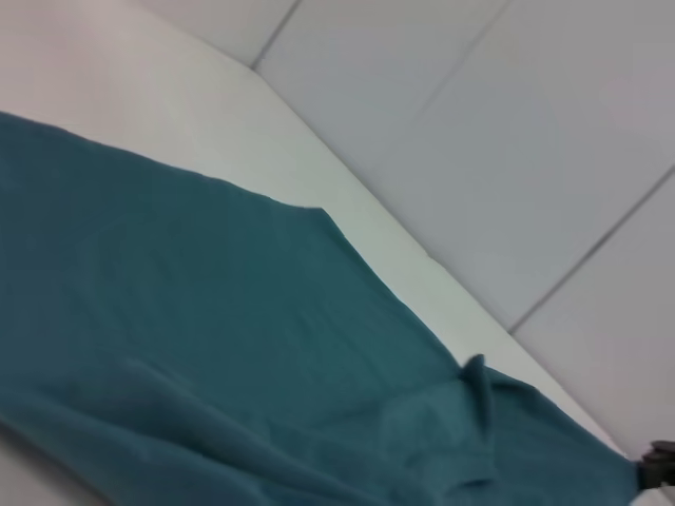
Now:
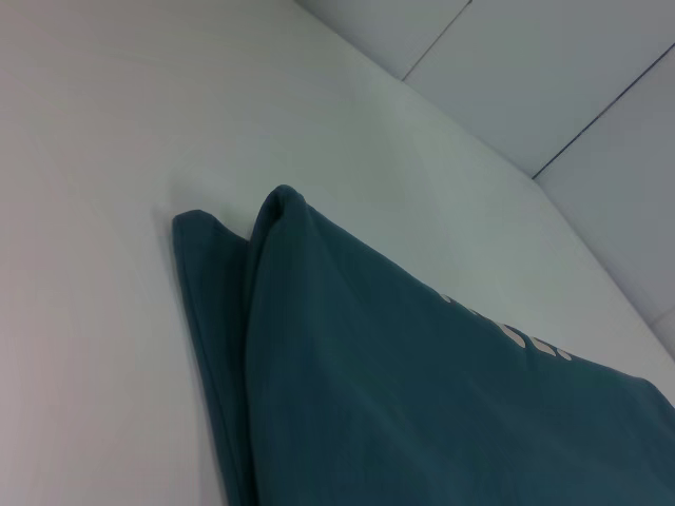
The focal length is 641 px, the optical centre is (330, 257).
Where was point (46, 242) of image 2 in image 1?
out of view
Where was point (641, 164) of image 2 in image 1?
[337, 41]
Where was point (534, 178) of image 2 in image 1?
[253, 69]
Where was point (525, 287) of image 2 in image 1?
[231, 152]
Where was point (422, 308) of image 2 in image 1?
[107, 163]
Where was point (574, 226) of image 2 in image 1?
[292, 107]
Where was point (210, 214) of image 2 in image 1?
out of view
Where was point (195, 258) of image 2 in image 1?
out of view
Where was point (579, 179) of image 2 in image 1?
[290, 63]
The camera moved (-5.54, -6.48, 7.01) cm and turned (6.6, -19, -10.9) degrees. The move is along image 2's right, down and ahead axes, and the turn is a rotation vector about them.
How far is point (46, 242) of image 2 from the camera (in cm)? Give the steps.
Same point in image 1: out of view, so can't triangulate
Depth by eye ≈ 26.3 cm
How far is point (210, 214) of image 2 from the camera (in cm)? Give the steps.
Same point in image 1: out of view, so can't triangulate
Depth by eye ≈ 34.8 cm
